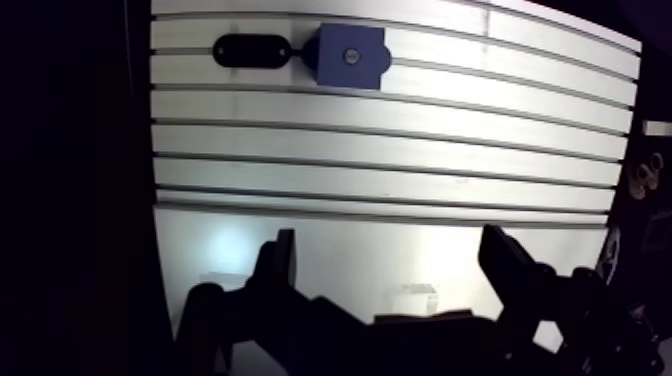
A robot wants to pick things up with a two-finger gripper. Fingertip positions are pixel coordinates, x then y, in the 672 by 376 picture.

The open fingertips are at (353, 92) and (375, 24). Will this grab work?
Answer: Yes

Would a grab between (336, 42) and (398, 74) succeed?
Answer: No

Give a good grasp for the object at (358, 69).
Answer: [[347, 22], [349, 90]]

